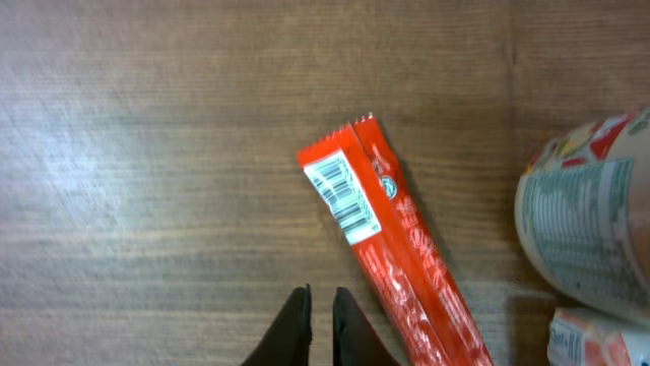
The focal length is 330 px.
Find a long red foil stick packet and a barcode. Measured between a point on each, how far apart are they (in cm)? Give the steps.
Long red foil stick packet: pixel (350, 163), depth ≈ 12.2 cm
Barcode: pixel (330, 173), depth ≈ 12.2 cm
Gap in the image plane ≈ 0.8 cm
Depth gap = 12.2 - 12.2 = 0.0 cm
Straight-line distance = √(gap in the image plane² + depth gap²) = √(0.8² + 0.0²) = 0.8 cm
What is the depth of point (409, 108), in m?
0.133
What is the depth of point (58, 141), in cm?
13.2
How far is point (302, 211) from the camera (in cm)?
12.9
